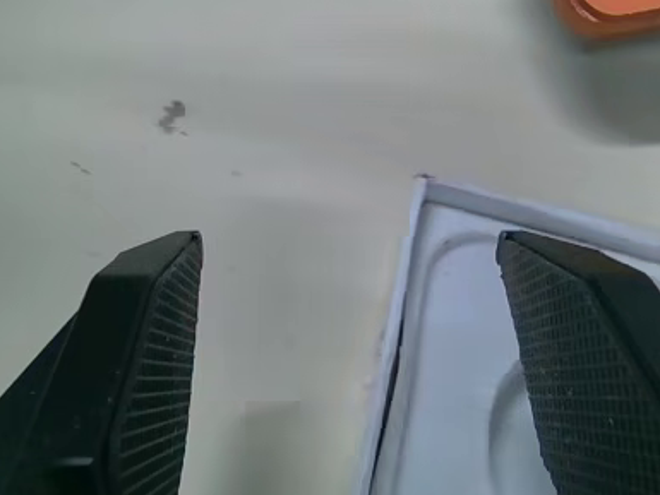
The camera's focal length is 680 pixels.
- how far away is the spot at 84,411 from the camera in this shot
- 6.2 cm
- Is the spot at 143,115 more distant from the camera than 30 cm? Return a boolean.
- False
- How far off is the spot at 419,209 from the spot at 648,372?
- 9.6 cm
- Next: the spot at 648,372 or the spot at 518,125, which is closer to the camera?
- The spot at 648,372
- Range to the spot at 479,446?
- 13.1 cm
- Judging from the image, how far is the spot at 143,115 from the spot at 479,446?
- 11.7 cm
